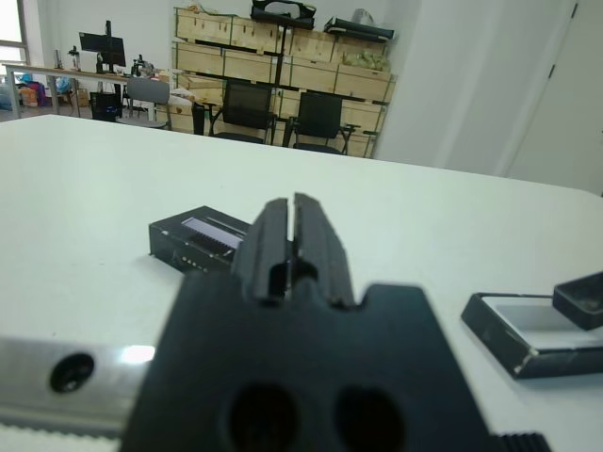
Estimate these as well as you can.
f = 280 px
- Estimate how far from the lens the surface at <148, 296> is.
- 0.5 feet
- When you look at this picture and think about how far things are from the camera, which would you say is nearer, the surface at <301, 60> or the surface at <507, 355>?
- The surface at <507, 355>
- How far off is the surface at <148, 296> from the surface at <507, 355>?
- 0.7 feet
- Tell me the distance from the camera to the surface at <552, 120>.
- 6.2 feet
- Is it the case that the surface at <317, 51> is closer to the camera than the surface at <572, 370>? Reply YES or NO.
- NO
